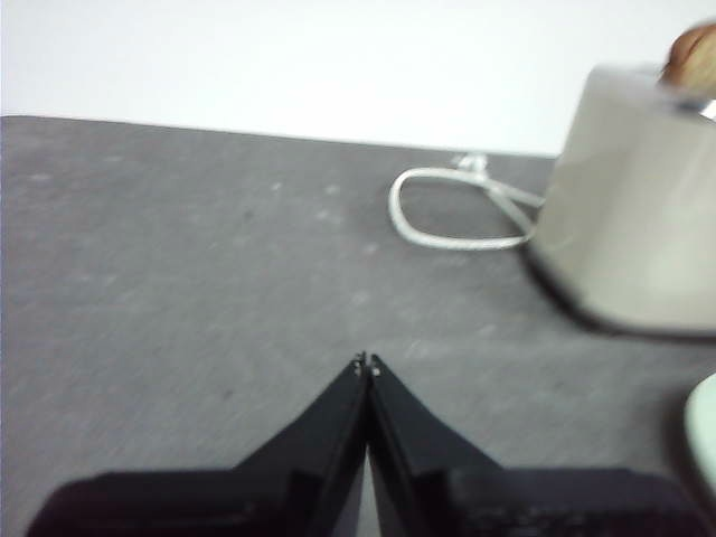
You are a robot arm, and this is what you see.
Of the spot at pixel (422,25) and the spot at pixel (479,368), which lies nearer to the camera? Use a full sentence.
In the comparison between the spot at pixel (422,25) and the spot at pixel (479,368), the closer to the camera is the spot at pixel (479,368).

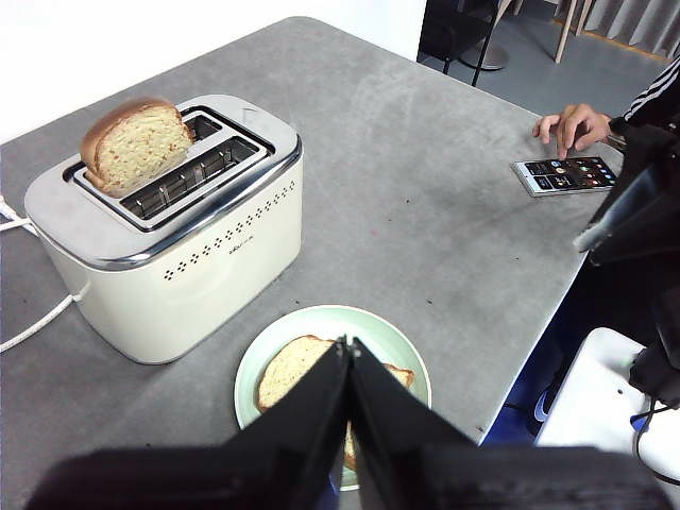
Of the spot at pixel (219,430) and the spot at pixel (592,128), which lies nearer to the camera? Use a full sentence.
In the comparison between the spot at pixel (219,430) and the spot at pixel (592,128), the closer to the camera is the spot at pixel (219,430).

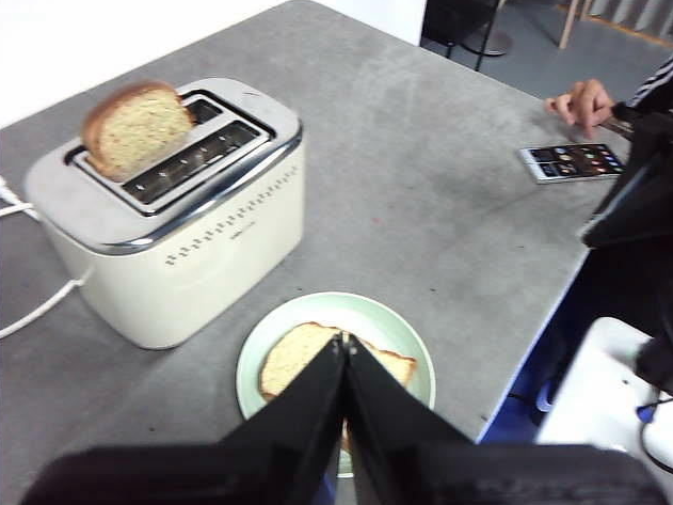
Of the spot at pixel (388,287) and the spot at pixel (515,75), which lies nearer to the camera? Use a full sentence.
In the comparison between the spot at pixel (388,287) and the spot at pixel (515,75), the closer to the camera is the spot at pixel (388,287).

